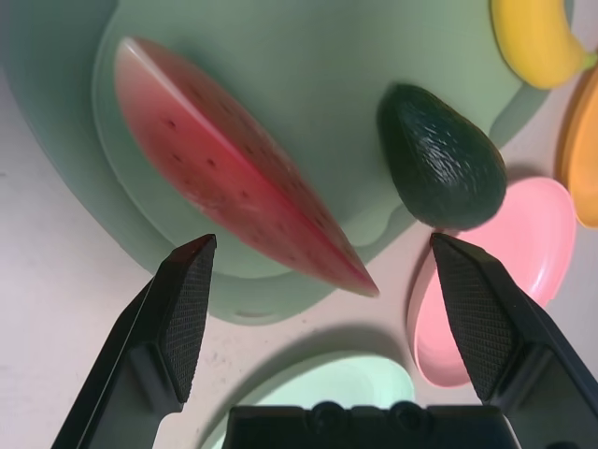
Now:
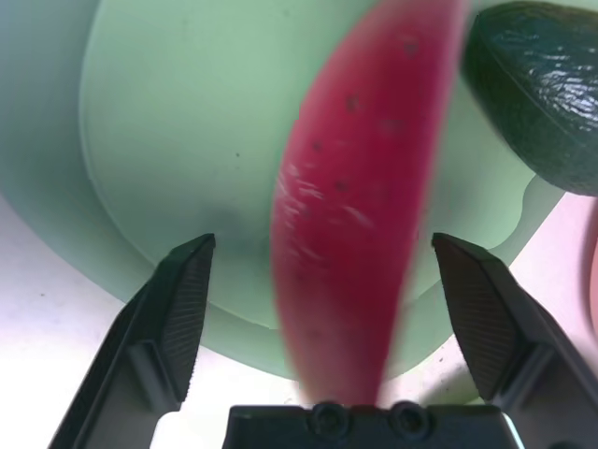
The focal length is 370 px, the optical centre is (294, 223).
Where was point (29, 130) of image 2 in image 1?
[51, 33]
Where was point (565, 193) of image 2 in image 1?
[416, 221]
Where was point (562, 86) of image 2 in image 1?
[429, 149]
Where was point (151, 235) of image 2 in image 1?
[122, 155]
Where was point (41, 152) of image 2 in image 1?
[54, 55]
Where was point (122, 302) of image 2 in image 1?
[77, 203]
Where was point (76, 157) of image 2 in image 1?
[83, 71]
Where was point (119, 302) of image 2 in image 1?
[74, 202]
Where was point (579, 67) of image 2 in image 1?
[440, 141]
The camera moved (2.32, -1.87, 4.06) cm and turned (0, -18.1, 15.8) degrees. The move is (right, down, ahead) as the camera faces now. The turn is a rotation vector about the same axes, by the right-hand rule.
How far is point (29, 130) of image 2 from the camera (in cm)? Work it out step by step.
Match in image 1: (51, 33)
Lens distortion: small
Without the rotation = (51, 33) rotated by (0, 18.1, -15.8) degrees = (158, 109)
Shift in x = 158 - 29 = 129 px
Pixels from centre = 158 - 294 = -136 px
Depth = (focal length × move right - pixels from centre × move ahead) / shift = (370 × 2.32 - (-136) × 4.06) / 129 = (858.4 - (-552.16)) / 129 = 1410.56 / 129 = 10.9 cm
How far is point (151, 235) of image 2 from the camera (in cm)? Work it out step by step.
Match in image 1: (122, 155)
Lens distortion: small
Without the rotation = (122, 155) rotated by (0, 18.1, -15.8) degrees = (238, 191)
Shift in x = 238 - 151 = 87 px
Pixels from centre = 238 - 294 = -56 px
Depth = (focal length × move right - pixels from centre × move ahead) / shift = (370 × 2.32 - (-56) × 4.06) / 87 = (858.4 - (-227.36)) / 87 = 1085.76 / 87 = 12.5 cm
